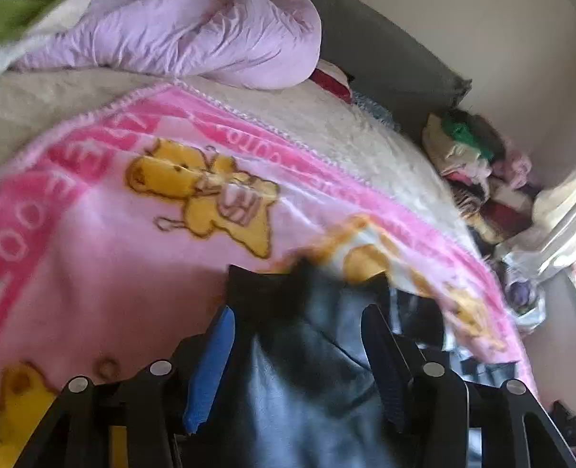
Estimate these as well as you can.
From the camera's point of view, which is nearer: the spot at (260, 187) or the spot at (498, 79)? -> Looking at the spot at (260, 187) and the spot at (498, 79), the camera sits closer to the spot at (260, 187).
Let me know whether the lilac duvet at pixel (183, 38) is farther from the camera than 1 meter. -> no
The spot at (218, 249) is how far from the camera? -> The distance from the camera to the spot at (218, 249) is 0.316 meters.
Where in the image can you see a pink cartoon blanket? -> (74, 262)
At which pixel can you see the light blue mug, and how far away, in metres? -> I can't spot any light blue mug.
